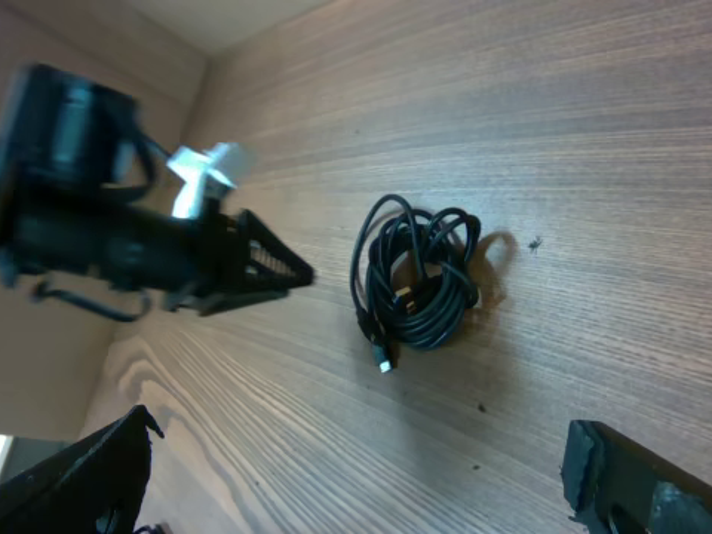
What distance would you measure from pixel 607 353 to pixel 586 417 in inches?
1.62

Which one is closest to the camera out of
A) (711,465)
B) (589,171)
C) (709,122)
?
(711,465)

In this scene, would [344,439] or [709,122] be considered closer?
[709,122]

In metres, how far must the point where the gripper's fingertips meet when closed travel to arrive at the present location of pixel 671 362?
0.25

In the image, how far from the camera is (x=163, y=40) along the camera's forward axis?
2.979 ft

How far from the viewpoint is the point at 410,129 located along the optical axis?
0.48 meters

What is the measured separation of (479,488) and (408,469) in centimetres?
6.3

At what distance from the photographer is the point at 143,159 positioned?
1.126ft

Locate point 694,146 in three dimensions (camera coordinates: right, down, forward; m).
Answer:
(0.208, -0.074, 0.289)

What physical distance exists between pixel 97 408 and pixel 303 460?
0.60m

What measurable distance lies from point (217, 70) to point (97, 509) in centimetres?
95.9

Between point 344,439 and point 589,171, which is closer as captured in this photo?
point 589,171

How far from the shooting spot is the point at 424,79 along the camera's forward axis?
0.48 m

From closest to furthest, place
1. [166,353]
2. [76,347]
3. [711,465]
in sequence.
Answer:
[711,465]
[166,353]
[76,347]

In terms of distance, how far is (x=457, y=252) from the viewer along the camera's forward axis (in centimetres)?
37.3

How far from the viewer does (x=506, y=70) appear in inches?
16.22

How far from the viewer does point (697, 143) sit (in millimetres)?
288

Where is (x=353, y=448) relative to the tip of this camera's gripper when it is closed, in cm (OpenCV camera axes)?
(-0.3, 12.2, 32.1)

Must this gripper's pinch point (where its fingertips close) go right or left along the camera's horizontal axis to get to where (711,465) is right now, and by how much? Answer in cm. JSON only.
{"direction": "right", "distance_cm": 18.1}

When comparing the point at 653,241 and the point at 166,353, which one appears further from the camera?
the point at 166,353

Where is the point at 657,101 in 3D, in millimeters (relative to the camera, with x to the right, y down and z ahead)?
(200, -109, 311)

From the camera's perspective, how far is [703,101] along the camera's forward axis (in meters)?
0.29

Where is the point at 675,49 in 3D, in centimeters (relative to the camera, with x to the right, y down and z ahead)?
(21.3, -14.5, 31.2)

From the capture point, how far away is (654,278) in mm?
284

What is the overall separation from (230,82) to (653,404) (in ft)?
2.65

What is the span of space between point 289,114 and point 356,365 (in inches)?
15.16

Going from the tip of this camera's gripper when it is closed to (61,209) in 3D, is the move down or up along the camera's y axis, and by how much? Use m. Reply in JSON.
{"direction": "up", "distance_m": 0.070}
